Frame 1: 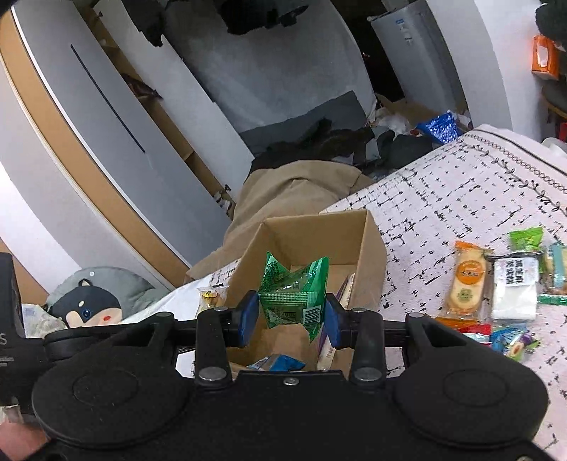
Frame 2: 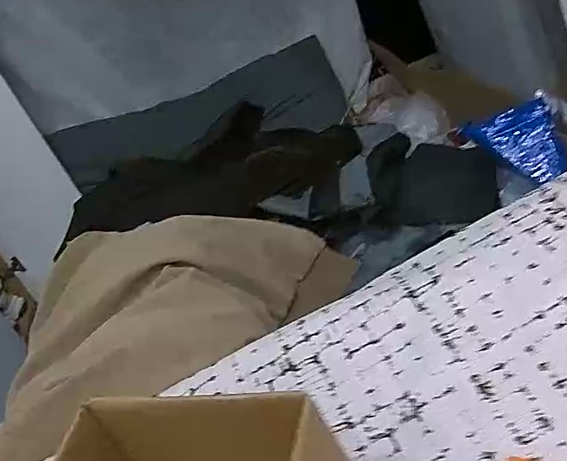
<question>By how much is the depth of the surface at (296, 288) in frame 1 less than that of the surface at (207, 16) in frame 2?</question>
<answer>165.3 cm</answer>
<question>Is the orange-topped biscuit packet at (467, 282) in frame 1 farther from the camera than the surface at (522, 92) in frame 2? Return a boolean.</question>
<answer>false</answer>
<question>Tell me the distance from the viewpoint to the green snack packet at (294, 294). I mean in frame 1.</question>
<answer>about 12.6 cm</answer>
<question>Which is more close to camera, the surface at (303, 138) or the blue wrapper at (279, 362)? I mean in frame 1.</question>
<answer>the blue wrapper at (279, 362)</answer>
